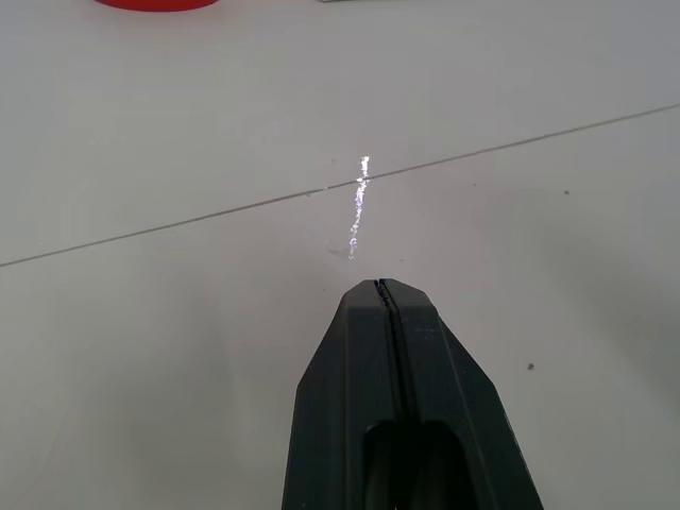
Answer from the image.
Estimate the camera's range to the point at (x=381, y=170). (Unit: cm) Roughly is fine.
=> 19
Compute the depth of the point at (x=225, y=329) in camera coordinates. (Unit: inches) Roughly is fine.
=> 5
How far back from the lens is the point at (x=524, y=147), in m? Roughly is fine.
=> 0.21
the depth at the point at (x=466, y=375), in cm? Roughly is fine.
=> 7
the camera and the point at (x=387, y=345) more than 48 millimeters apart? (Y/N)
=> Y.
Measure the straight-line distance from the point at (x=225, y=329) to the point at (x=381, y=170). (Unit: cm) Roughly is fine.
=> 10
